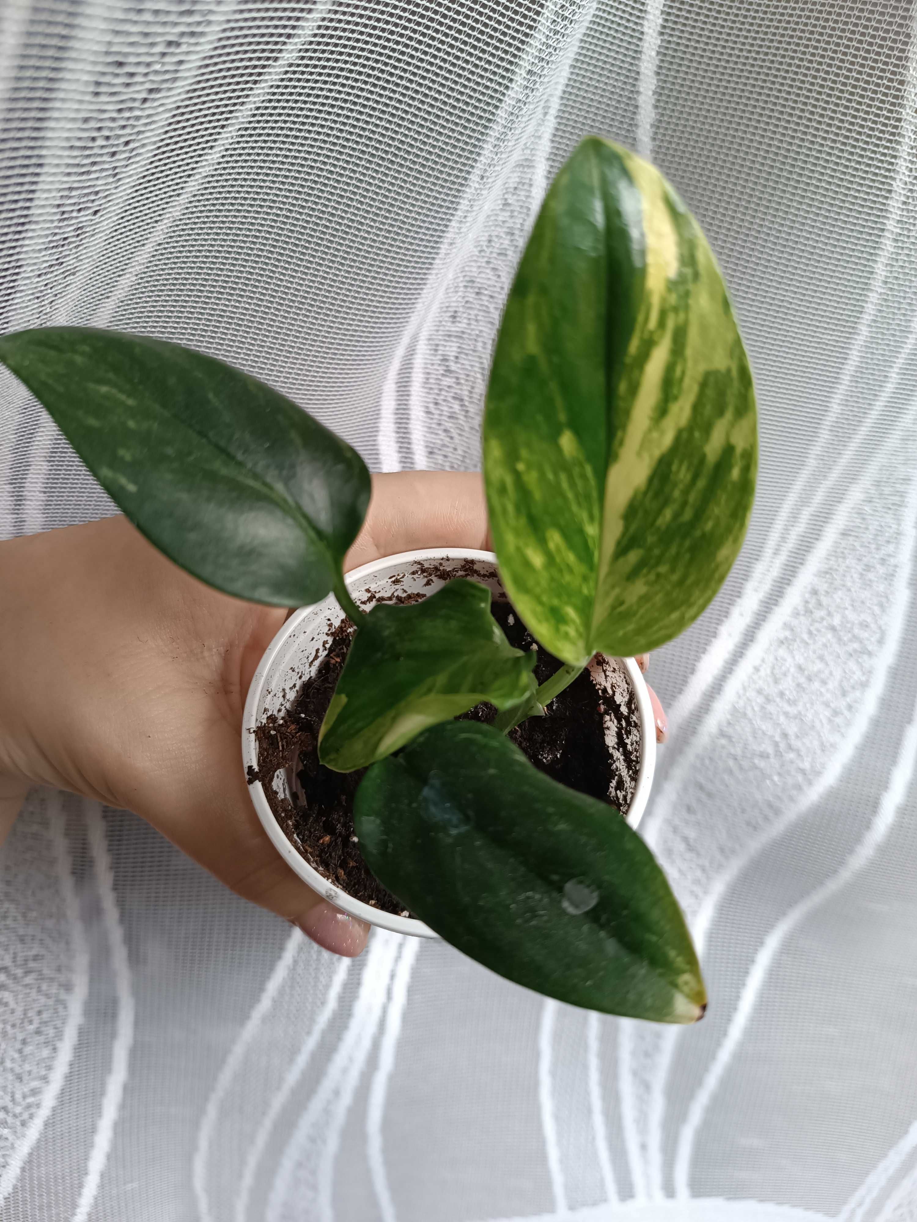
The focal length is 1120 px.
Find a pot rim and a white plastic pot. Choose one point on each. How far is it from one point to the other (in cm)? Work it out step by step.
Pot rim: at (253, 746), depth ≈ 25.3 cm
White plastic pot: at (308, 655), depth ≈ 27.2 cm
Gap across the image ≈ 2.2 cm
Depth gap = 27.2 − 25.3 = 1.9 cm
Total distance = √(gap across the image² + depth gap²) = √(2.2² + 1.9²) = 2.9 cm
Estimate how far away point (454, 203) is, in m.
0.322
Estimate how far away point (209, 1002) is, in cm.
36.6
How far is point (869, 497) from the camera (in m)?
0.379
